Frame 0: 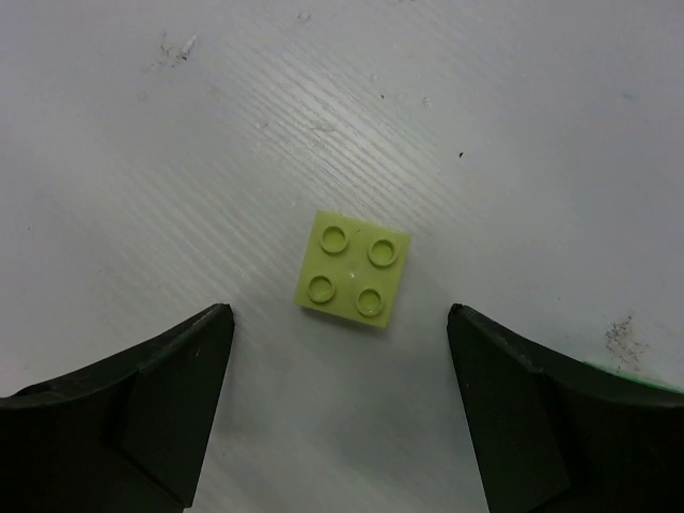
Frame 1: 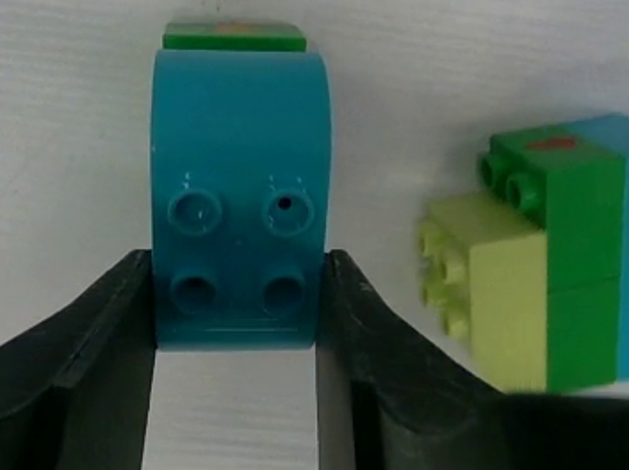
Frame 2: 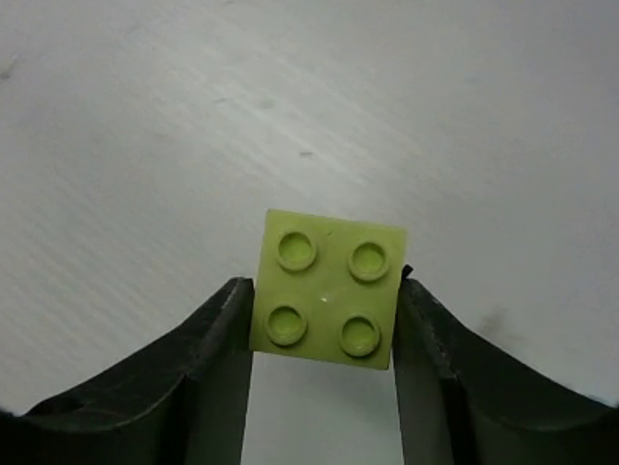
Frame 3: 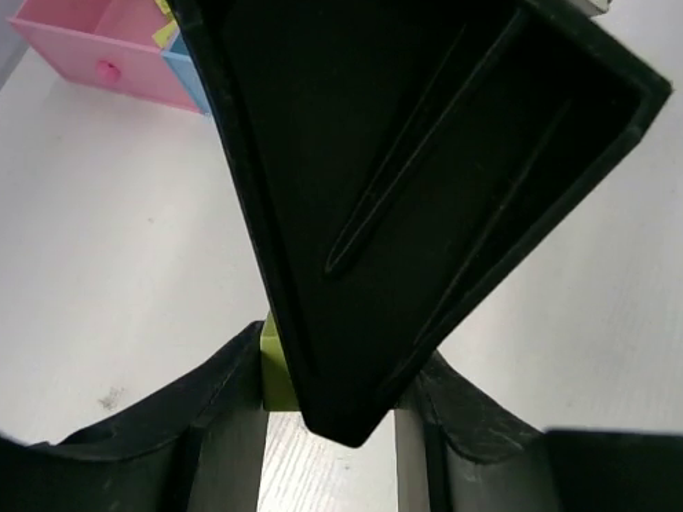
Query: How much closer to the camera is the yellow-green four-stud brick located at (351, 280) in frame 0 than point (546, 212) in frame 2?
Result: 6.7 centimeters
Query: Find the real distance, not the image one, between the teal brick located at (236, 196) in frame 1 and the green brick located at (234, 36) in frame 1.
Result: about 4.4 centimeters
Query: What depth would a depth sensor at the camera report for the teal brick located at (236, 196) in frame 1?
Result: about 12.5 centimeters
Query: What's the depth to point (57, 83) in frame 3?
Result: about 50.1 centimeters
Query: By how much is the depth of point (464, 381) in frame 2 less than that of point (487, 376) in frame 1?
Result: 9.7 centimeters
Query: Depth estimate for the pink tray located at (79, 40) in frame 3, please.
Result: about 41.8 centimeters
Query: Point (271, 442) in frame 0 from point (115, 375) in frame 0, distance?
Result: about 8.3 centimeters
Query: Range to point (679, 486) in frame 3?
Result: about 3.1 centimeters
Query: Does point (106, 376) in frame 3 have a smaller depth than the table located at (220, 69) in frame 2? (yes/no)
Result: no
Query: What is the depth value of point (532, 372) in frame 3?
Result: about 34.3 centimeters
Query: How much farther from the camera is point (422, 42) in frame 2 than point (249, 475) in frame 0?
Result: 5.3 centimeters
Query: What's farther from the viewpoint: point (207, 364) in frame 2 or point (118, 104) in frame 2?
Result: point (118, 104) in frame 2
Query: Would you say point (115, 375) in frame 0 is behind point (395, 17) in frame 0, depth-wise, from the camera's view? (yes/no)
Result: no
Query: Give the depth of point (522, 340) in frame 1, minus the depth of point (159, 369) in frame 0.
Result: 8.5 centimeters
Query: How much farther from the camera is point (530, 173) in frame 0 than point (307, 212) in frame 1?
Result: 2.3 centimeters
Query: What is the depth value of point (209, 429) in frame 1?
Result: about 20.8 centimeters
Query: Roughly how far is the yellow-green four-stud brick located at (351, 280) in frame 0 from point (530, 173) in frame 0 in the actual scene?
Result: about 7.7 centimeters
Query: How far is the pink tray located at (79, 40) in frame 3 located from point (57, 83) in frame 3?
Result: about 10.3 centimeters
